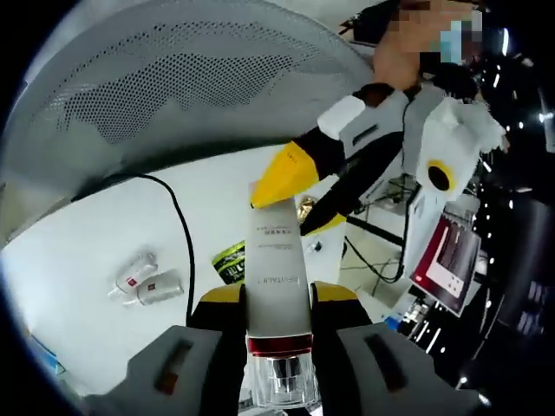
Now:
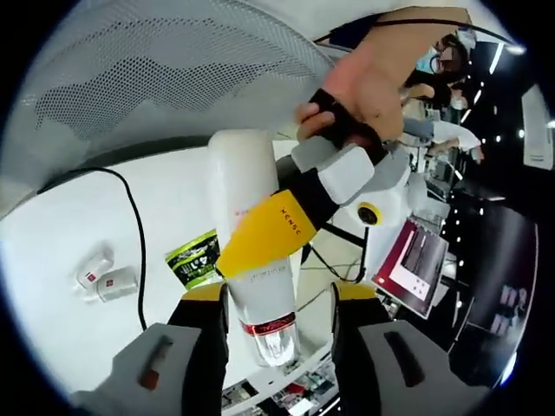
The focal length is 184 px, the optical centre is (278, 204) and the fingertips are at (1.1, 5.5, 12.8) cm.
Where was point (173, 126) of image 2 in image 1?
[208, 128]
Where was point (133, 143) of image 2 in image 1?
[169, 148]
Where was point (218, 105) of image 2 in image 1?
[252, 105]
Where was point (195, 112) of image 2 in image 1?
[228, 112]
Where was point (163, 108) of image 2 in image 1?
[195, 109]
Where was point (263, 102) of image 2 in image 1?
[295, 100]
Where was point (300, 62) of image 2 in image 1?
[331, 57]
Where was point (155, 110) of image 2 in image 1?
[187, 111]
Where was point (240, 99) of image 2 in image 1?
[273, 97]
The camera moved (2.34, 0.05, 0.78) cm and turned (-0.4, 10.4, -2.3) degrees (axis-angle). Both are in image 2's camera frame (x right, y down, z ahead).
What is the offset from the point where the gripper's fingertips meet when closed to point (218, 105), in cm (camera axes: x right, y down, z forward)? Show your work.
In image 1: (252, 105)
Lens distortion: too large to triangulate
Depth by eye ≈ 21.1 cm
Right of the camera ≈ -8.0 cm
Down from the camera ≈ -13.4 cm
From the fingertips = (right, down, depth) - fingertips = (-8.0, -13.4, 21.1) - (1.1, 5.5, 12.8) = (-9.1, -18.9, 8.3) cm
Would closing now pinch that exact spot? no
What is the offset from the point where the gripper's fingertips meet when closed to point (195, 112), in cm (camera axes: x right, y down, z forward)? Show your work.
In image 1: (228, 112)
Lens distortion: too large to triangulate
Depth by eye ≈ 20.5 cm
Right of the camera ≈ -11.2 cm
Down from the camera ≈ -12.4 cm
From the fingertips = (right, down, depth) - fingertips = (-11.2, -12.4, 20.5) - (1.1, 5.5, 12.8) = (-12.3, -17.9, 7.7) cm
Would closing now pinch that exact spot? no
